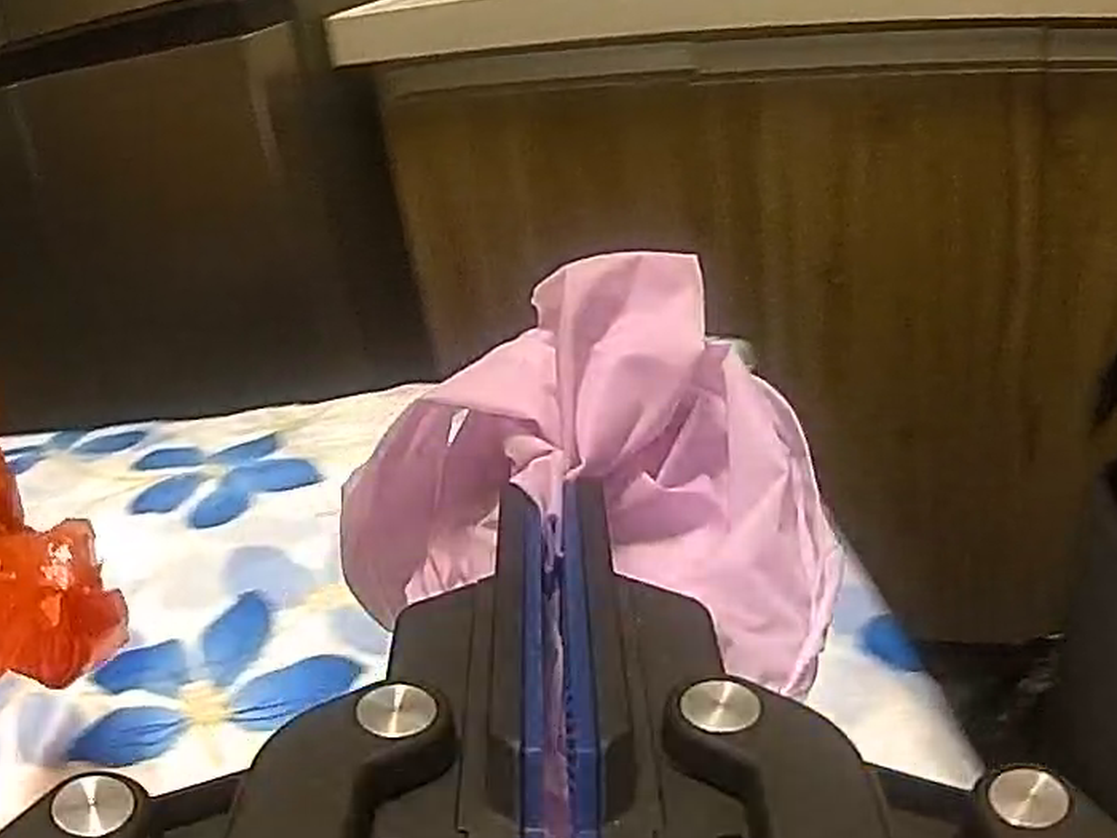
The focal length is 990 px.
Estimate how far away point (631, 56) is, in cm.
83.6
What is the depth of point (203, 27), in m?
0.841
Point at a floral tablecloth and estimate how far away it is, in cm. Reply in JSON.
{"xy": [238, 636], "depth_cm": 33.0}
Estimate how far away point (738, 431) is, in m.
0.137
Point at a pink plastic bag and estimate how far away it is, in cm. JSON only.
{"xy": [634, 444], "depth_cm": 12.9}
